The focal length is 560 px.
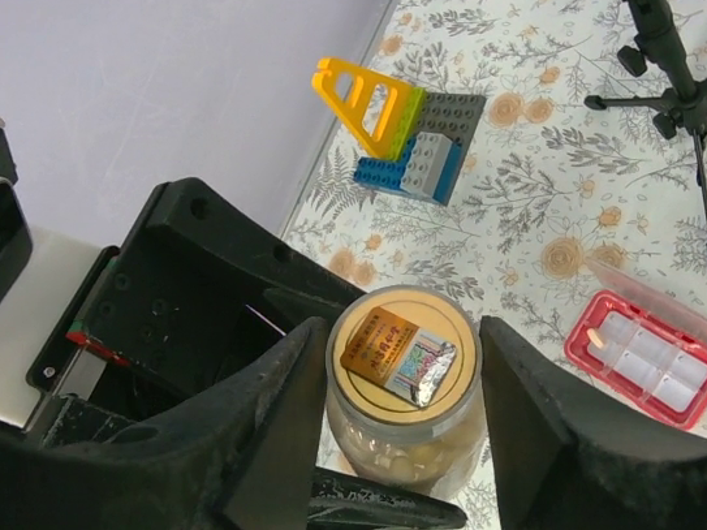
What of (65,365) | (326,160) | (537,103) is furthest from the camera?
(326,160)

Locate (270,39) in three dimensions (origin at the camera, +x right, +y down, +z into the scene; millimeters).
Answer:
(-109, -299, 757)

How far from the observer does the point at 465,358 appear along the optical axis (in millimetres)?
144

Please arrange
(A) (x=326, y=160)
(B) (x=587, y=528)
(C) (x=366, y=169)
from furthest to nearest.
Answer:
(A) (x=326, y=160) → (C) (x=366, y=169) → (B) (x=587, y=528)

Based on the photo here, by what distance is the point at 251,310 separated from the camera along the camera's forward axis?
0.717 ft

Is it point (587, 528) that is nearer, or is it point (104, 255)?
point (587, 528)

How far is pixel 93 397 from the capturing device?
175 mm

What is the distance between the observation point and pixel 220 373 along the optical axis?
0.20 m

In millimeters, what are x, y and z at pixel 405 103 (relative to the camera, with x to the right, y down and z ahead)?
(62, -188, 650)

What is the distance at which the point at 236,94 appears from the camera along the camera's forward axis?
0.76 metres

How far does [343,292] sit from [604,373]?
32.4 cm

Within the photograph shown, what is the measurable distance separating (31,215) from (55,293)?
555 millimetres

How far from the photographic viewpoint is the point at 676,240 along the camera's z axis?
436mm

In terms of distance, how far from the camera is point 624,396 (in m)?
0.43

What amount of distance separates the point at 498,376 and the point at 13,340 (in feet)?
0.45

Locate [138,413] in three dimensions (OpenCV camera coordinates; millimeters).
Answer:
(-70, 49, 193)

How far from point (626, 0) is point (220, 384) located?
328mm

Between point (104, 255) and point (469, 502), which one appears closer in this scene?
point (104, 255)

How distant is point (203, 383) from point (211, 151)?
611mm

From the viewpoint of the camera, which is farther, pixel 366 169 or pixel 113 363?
pixel 366 169

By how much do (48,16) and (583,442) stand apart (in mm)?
695

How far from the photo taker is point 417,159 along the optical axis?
1.919 ft

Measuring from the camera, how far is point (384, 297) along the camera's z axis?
0.15 metres
